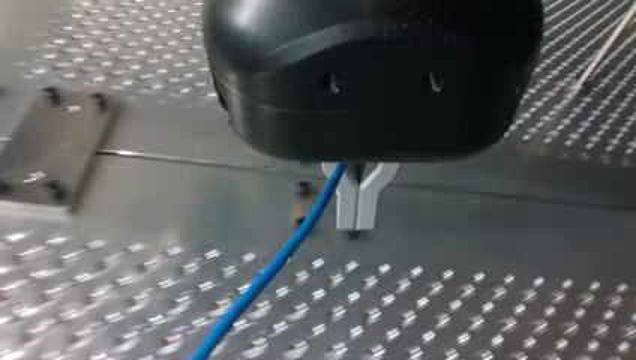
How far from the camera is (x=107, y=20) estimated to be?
0.383 m

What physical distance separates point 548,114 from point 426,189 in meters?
0.174

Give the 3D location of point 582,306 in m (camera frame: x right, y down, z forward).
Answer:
(0.157, 0.068, 0.278)

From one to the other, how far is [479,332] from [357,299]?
69 mm

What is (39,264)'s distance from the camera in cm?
23.0

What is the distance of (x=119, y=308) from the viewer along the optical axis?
0.732ft

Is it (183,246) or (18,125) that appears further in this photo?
(18,125)

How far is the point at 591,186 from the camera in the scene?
1.170 ft

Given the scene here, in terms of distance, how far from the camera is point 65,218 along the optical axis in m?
0.251

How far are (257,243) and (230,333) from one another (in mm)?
56

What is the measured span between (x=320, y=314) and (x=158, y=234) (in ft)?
0.328

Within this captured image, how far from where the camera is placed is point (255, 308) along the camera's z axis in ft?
0.775

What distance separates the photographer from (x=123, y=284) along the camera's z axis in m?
0.231

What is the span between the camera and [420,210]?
305 mm

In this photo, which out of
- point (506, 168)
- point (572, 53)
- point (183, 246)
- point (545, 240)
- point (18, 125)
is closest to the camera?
point (183, 246)

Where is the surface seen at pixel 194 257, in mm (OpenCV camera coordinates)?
(-71, 35, 250)

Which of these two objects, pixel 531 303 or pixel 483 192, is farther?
pixel 483 192

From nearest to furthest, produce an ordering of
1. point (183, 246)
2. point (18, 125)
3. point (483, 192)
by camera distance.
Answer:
point (183, 246) < point (18, 125) < point (483, 192)

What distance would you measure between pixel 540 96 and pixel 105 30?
38.9 centimetres

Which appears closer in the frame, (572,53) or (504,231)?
(504,231)

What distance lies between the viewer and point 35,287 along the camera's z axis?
222 mm

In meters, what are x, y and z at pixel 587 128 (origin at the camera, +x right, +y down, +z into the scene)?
(0.237, -0.059, 0.411)

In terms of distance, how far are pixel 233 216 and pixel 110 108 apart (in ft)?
0.397
